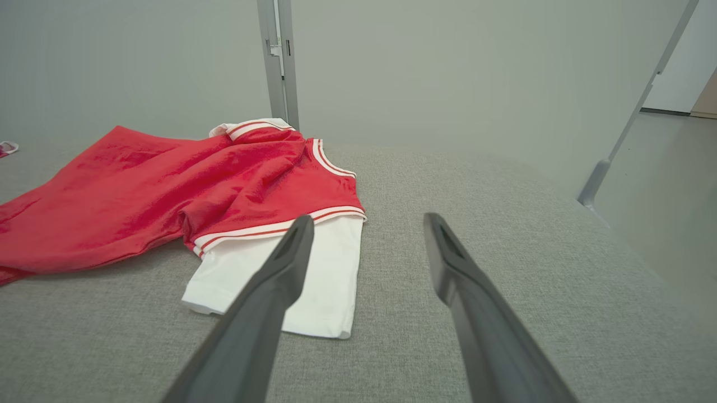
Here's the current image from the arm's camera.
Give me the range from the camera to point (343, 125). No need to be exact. 80 cm.
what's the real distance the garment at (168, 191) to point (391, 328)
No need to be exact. 25 cm.
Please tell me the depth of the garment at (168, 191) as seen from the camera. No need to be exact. 28 cm.
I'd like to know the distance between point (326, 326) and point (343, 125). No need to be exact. 68 cm.
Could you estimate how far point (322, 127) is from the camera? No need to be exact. 81 cm.
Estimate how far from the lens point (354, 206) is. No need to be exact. 29 cm.
